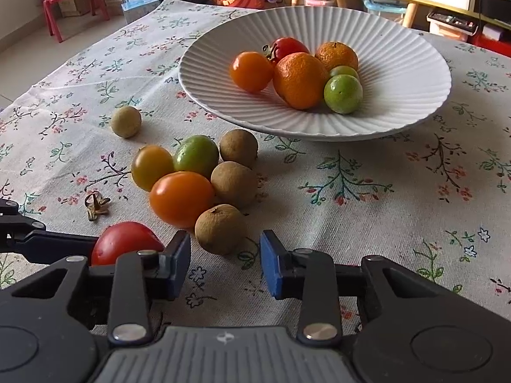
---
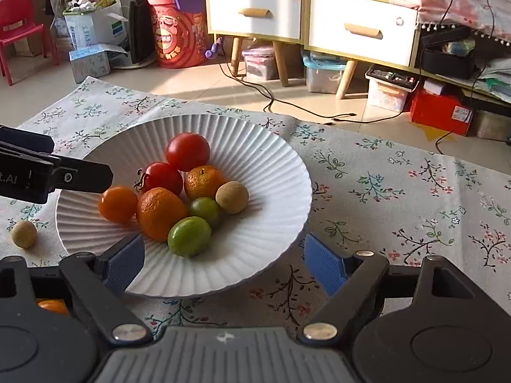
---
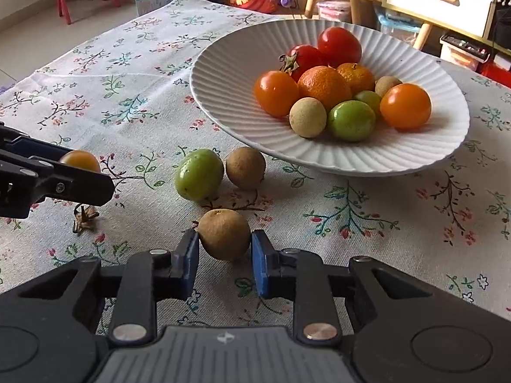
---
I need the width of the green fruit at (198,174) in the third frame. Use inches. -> 1.0 inches
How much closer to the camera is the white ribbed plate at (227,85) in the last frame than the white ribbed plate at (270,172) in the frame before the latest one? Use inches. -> 1.9 inches
